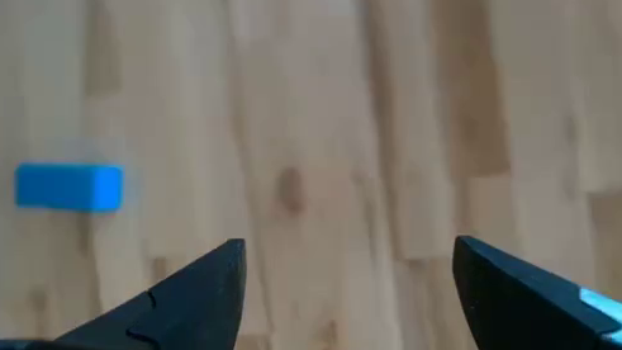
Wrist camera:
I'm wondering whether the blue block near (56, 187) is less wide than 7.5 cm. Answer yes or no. Yes.
